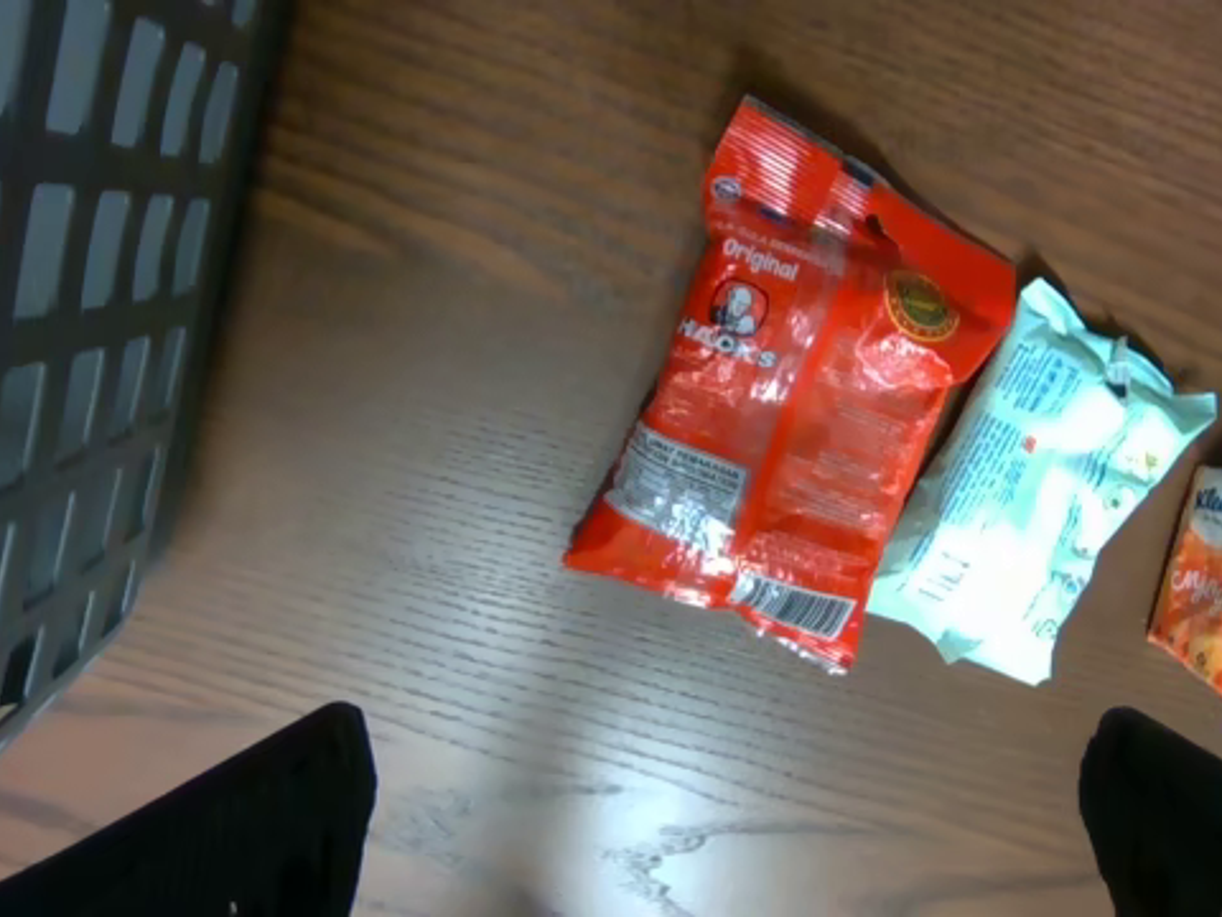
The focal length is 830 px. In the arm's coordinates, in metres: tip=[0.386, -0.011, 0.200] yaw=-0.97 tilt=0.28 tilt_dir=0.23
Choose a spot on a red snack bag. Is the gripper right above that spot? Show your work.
Red snack bag: at (849, 309)
Where the gripper would land: (661, 457)
Gap right in the picture ≈ 0.059 m
Gap up in the picture ≈ 0.047 m
Picture right, in the arm's axes = (cos(yaw), sin(yaw)) = (cos(-0.97), sin(-0.97)) = (0.565, -0.825)
Picture up, in the arm's axes = (-sin(yaw), cos(yaw)) = (0.825, 0.565)
Move = gap right × picture right + gap up × picture up = 0.059 × (0.565, -0.825) + 0.047 × (0.825, 0.565) = (0.072, -0.022) m
Target = tip + move = (0.386, -0.011) + (0.072, -0.022) = (0.458, -0.033) m
Distance to move = √(0.072² + (-0.022)²) = 0.075 m
Lined up (within 0.02 m)? 0.075 ≥ 0.02, so no
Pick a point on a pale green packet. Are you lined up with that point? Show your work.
Pale green packet: at (1075, 434)
Where the gripper would land: (661, 457)
Gap right in the picture ≈ 0.142 m
Gap up in the picture ≈ 0.006 m
Picture right, in the arm's axes = (cos(yaw), sin(yaw)) = (cos(-0.97), sin(-0.97)) = (0.565, -0.825)
Picture up, in the arm's axes = (-sin(yaw), cos(yaw)) = (0.825, 0.565)
Move = gap right × picture right + gap up × picture up = 0.142 × (0.565, -0.825) + 0.006 × (0.825, 0.565) = (0.085, -0.114) m
Target = tip + move = (0.386, -0.011) + (0.085, -0.114) = (0.471, -0.125) m
Distance to move = √(0.085² + (-0.114)²) = 0.142 m
Lined up (within 0.02 m)? 0.142 ≥ 0.02, so no
